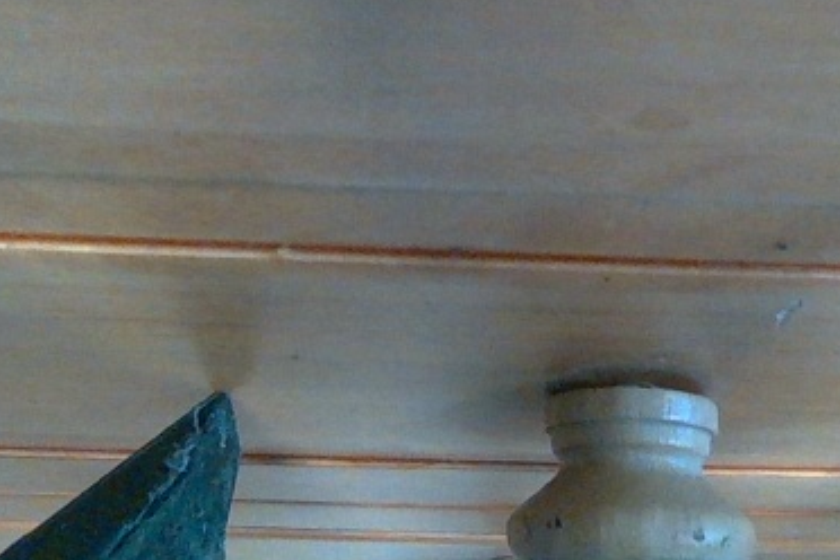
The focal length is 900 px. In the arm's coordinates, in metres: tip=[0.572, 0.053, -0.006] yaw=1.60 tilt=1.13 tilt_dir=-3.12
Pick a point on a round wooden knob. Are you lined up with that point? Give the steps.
Round wooden knob: pixel (628, 497)
Going straight down, the gripper lands at: (586, 414)
Offset right in the image: about 0.003 m
Offset up in the image: about -0.012 m
Image right, in the arm's axes = (cos(yaw), sin(yaw)) = (cos(1.60), sin(1.60)) = (-0.029, 1.000)
Image up, in the arm's axes = (-sin(yaw), cos(yaw)) = (-1.000, -0.029)
Move = offset right * image right + offset up * image up = 0.003 * (-0.029, 1.000) + (-0.012) * (-1.000, -0.029) = (0.012, 0.003) m
New position = tip + move = (0.572, 0.053) + (0.012, 0.003) = (0.584, 0.056) m
Distance to move = sqrt(0.012^2 + 0.003^2) = 0.012 m
Lined up (within 0.02 m)? 0.012 < 0.02, so yes
